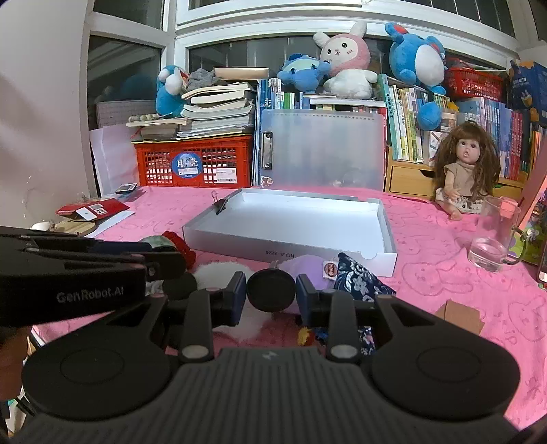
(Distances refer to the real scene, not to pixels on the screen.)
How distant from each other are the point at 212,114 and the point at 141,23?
53.8cm

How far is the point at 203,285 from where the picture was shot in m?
0.221

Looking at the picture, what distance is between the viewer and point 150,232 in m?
0.428

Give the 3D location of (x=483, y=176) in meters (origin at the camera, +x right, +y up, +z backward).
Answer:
(0.524, 0.102, -0.458)

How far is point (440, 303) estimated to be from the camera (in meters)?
0.238

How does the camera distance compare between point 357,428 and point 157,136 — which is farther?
point 157,136

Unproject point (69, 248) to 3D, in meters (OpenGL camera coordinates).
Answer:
(-0.145, -0.022, -0.141)

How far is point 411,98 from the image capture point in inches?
23.07

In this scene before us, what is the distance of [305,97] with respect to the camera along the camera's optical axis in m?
0.624

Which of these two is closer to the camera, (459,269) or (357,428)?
(357,428)

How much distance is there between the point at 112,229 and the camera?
442mm

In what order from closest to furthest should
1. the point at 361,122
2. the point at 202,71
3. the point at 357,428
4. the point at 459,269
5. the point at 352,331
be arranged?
the point at 357,428, the point at 352,331, the point at 459,269, the point at 361,122, the point at 202,71

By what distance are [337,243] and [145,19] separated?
1.004 metres

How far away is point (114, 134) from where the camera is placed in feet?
2.034

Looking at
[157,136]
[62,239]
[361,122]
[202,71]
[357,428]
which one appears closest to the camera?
[357,428]

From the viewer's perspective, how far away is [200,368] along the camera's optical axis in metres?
0.049

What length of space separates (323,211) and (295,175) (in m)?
0.187

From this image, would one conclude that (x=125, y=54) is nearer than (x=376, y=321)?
No

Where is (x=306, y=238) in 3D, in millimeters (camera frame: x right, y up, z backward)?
(55, -32, -396)

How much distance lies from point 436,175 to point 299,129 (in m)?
0.385

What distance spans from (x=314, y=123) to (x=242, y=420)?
654mm

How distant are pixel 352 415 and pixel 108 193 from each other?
2.525 feet

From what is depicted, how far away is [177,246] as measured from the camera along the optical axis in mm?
302
